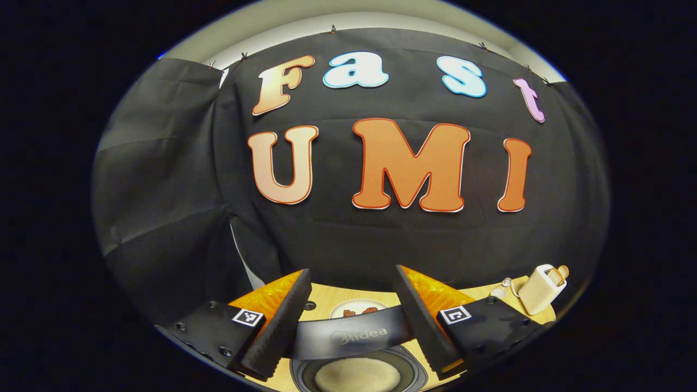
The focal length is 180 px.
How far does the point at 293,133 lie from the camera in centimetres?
55.8

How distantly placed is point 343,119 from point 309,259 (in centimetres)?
64.9

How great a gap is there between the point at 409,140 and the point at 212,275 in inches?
42.32

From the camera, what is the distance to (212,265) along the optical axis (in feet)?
1.988

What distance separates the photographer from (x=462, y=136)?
0.430 meters

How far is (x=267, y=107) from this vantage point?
1.880 feet

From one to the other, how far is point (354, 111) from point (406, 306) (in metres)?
0.571

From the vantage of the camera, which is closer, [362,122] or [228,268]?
[362,122]

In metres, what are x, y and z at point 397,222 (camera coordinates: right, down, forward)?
(0.161, 0.089, 0.548)

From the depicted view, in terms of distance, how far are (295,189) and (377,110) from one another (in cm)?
42.1

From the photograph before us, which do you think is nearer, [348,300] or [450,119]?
[450,119]

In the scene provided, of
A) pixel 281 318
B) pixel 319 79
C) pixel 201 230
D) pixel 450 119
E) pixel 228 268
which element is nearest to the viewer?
pixel 281 318

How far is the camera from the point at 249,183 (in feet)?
2.444

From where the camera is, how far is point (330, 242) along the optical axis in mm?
637

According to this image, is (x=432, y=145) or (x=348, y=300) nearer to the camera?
(x=432, y=145)

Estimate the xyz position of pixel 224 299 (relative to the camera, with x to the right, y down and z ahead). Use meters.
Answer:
(-0.674, 0.622, 0.611)

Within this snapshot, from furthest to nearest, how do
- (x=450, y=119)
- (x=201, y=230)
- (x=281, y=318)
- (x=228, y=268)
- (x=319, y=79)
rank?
(x=228, y=268) → (x=201, y=230) → (x=319, y=79) → (x=450, y=119) → (x=281, y=318)

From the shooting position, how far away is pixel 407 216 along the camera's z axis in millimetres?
536

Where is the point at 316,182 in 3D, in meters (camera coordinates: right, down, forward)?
(-0.107, -0.064, 0.585)

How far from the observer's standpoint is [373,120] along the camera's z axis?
0.482 meters

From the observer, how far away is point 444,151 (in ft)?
1.490

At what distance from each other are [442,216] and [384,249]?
240 millimetres

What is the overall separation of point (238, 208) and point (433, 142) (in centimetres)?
92.1
